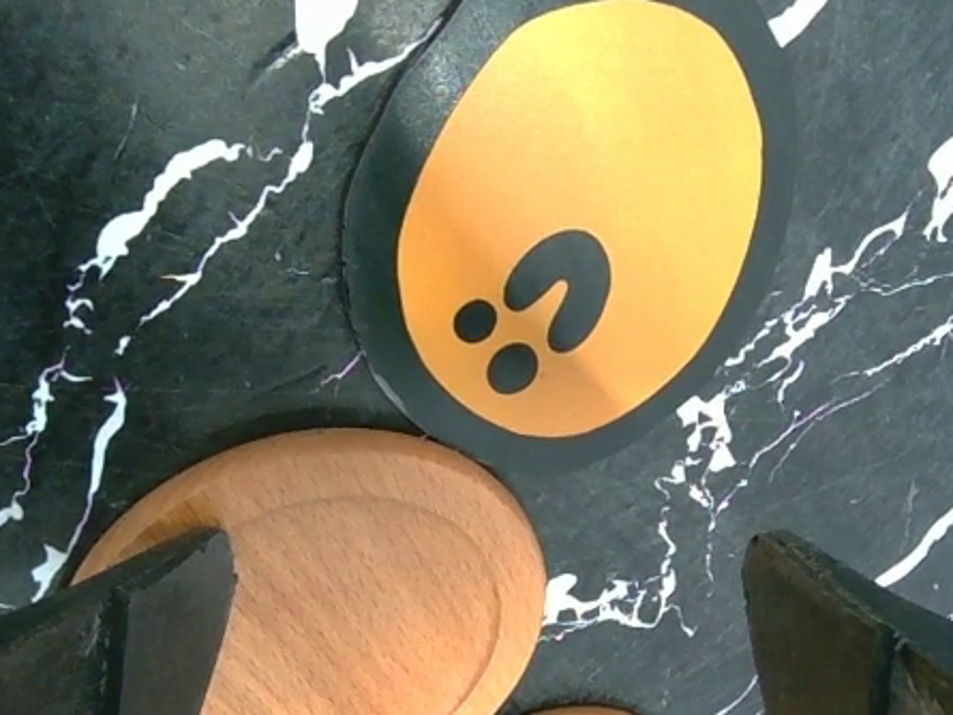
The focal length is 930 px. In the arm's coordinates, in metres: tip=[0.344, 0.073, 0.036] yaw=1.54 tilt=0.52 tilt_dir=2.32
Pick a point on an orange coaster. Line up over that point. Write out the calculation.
Orange coaster: pixel (390, 566)
Going straight down, the gripper lands at: (442, 489)
Gap right in the picture ≈ -0.011 m
Gap up in the picture ≈ -0.015 m
Picture right, in the arm's axes = (cos(yaw), sin(yaw)) = (cos(1.54), sin(1.54)) = (0.031, 1.000)
Picture up, in the arm's axes = (-sin(yaw), cos(yaw)) = (-1.000, 0.031)
Move = gap right · picture right + gap up · picture up = -0.011 · (0.031, 1.000) + (-0.015) · (-1.000, 0.031) = (0.015, -0.011) m
Goal = tip + move = (0.344, 0.073) + (0.015, -0.011) = (0.359, 0.062) m
Distance to move = √(0.015² + (-0.011)²) = 0.019 m
Lined up before moving (within 0.02 m)? 0.019 < 0.02, so yes
